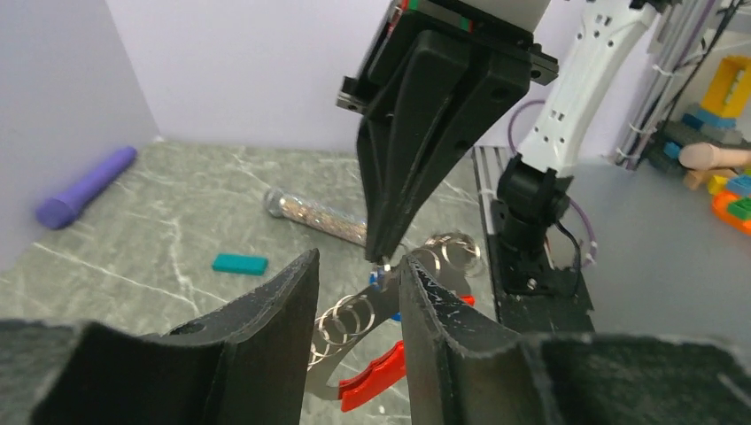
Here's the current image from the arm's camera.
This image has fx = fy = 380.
Rotate this image 180 degrees: would the red clip at (384, 371) then appear higher than the teal block at (230, 263)?
yes
If this image were shown on a transparent display and viewed from its back, is the red clip at (384, 371) to the right or left of the teal block at (230, 263)?
left
If the image is revealed gradually from the bottom up, which of the red clip at (384, 371) or the teal block at (230, 263) appears first?
the red clip
If the red clip at (384, 371) and the teal block at (230, 263) were towed in a line straight toward the camera, would the red clip at (384, 371) be in front?
yes
Does the teal block at (230, 263) sit sideways between the red clip at (384, 371) and the image's left edge?
yes
